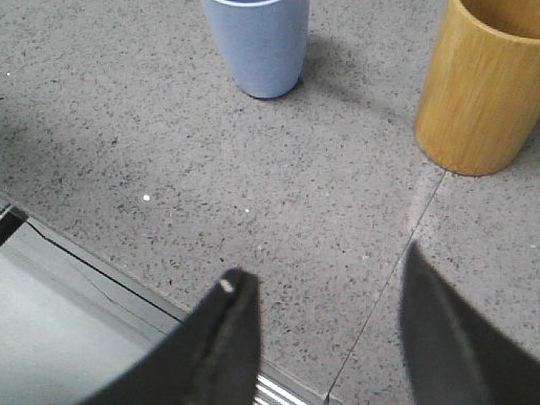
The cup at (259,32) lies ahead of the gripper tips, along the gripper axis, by 25.4 cm.
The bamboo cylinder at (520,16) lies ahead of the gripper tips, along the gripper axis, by 25.6 cm.
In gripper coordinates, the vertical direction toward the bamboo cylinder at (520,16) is up.
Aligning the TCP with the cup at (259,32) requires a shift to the left.
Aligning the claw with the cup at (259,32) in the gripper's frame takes 4.3 cm left and 3.0 cm up.
